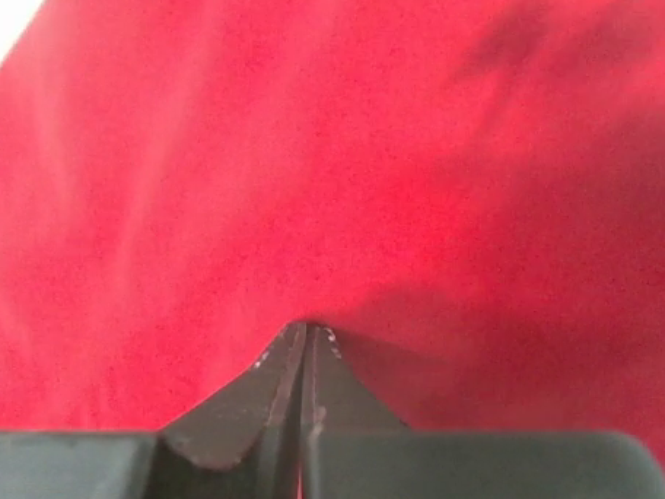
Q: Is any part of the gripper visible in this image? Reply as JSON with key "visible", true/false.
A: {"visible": true}
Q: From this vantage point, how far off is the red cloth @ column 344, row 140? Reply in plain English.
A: Roughly 143 millimeters from the viewpoint.
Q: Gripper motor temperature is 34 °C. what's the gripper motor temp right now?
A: The gripper motor is at 34 °C.
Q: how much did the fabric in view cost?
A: can't tell from the photo
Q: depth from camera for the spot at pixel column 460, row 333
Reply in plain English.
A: Somewhere near 135 millimeters.
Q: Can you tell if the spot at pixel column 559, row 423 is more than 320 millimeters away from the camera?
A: No
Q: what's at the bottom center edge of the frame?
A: dark gray gripper jaws
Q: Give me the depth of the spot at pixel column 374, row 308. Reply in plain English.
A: 139 millimeters or so.
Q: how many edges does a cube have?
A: A cube has 12 edges.
